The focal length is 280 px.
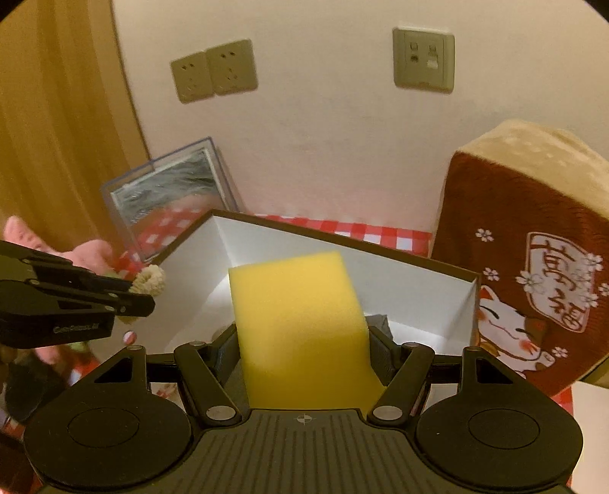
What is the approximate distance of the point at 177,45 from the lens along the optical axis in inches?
14.16

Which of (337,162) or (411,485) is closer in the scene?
(411,485)

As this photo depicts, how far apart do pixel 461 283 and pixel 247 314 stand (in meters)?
0.215

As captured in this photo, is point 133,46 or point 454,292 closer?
point 454,292

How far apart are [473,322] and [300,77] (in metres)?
0.395

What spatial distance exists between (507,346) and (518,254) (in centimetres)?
11.6

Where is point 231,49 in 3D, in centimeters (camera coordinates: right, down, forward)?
(-11.4, -34.2, 35.1)

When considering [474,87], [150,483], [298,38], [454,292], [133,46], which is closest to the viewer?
[150,483]

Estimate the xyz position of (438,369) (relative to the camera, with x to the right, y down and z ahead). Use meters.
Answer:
(0.044, 0.035, 0.082)

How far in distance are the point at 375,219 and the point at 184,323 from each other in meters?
0.362

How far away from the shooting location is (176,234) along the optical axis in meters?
0.476

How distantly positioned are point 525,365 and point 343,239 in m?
0.255

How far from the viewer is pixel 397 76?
318 mm

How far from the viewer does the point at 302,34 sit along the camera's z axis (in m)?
0.314

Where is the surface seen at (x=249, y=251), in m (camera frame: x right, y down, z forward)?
(-0.076, -0.017, 0.394)

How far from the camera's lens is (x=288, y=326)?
0.134m

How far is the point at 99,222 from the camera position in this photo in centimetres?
45.9

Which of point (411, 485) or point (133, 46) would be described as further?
point (133, 46)

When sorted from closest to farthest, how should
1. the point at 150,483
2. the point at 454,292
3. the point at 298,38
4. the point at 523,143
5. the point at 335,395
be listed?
the point at 150,483
the point at 335,395
the point at 523,143
the point at 454,292
the point at 298,38

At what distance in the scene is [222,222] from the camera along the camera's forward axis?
0.379 m

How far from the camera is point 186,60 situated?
1.234ft

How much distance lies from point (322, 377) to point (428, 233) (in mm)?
407

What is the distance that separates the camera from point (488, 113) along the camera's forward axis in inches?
11.83
